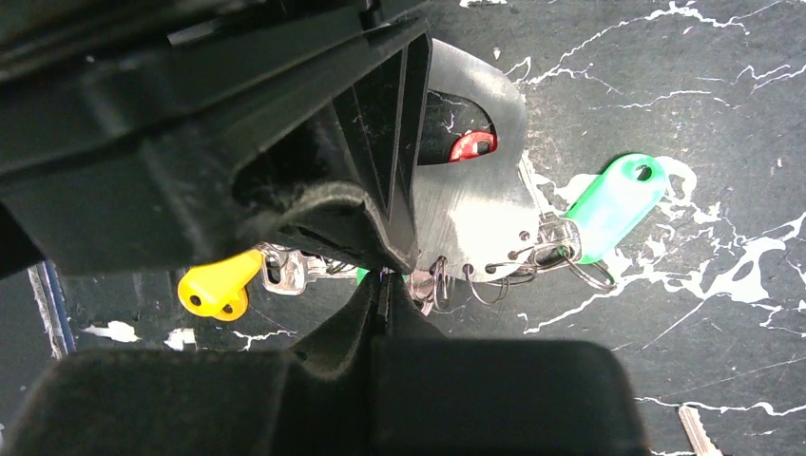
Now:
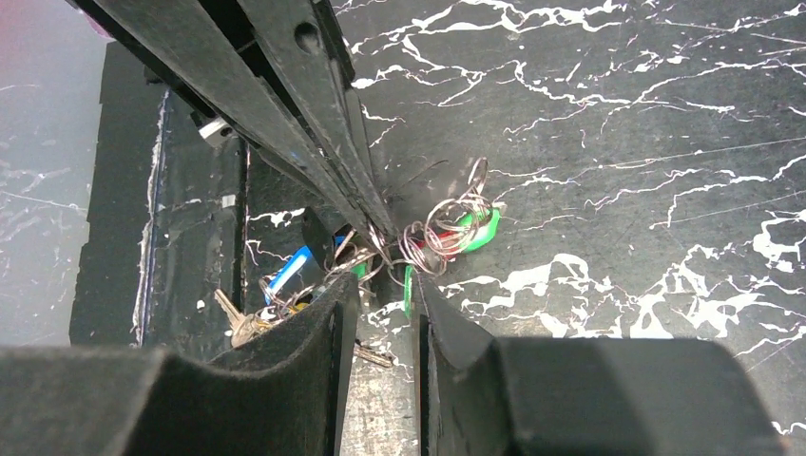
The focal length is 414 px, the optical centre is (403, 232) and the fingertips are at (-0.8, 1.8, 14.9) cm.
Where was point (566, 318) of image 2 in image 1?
[633, 252]
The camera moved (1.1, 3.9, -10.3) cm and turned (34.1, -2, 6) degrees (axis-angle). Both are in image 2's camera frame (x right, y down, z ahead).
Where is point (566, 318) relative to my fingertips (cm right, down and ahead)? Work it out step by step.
Match in image 1: (633, 252)
Lens distortion: small
Without the rotation = (633, 252) rotated by (-34.1, 2, -6) degrees = (724, 510)
Parallax in y = 510 - 318 = 192 px
Pixels from centre = 510 - 232 = 278 px
Depth = (focal length × move down - pixels from centre × move ahead) / parallax = (414 × 3.9 - 278 × (-10.3)) / 192 = (1614.6 - (-2863.4)) / 192 = 4478 / 192 = 23.3 cm
Right of the camera = (x - centre x) × depth / focal length = (566 - 403) × 23.3 / 414 = 9.2 cm
Down from the camera = (y - centre y) × depth / focal length = (318 - 232) × 23.3 / 414 = 4.8 cm
Offset = (right, down, depth) - fingertips = (9.2, 4.8, 23.3) - (-0.8, 1.8, 14.9) = (10.0, 3.0, 8.4) cm
Between the fingers? no
